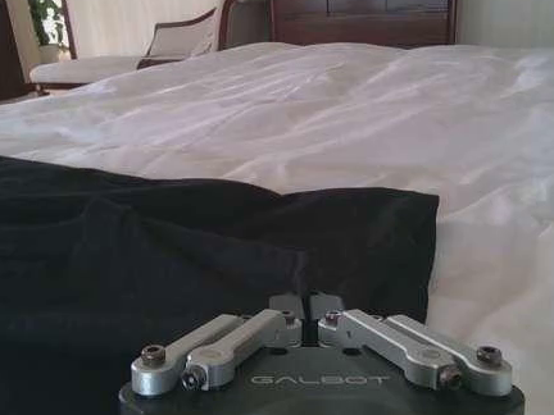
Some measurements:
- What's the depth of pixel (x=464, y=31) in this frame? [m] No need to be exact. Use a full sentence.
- Pixel (x=464, y=31) appears at a camera distance of 3.2 m.
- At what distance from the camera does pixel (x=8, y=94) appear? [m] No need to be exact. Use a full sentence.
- The distance from the camera to pixel (x=8, y=94) comes out to 4.8 m.
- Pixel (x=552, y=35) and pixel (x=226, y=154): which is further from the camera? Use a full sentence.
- Comparing pixel (x=552, y=35) with pixel (x=226, y=154), the object at greater depth is pixel (x=552, y=35).
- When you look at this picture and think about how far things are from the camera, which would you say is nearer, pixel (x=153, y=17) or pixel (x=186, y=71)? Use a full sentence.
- Depth-wise, of pixel (x=153, y=17) and pixel (x=186, y=71), the nearer is pixel (x=186, y=71).
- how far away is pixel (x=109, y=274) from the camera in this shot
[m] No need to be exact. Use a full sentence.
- The camera sees pixel (x=109, y=274) at a depth of 0.3 m.
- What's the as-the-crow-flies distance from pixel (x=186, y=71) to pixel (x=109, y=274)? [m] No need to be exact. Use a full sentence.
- The distance of pixel (x=186, y=71) from pixel (x=109, y=274) is about 1.0 m.
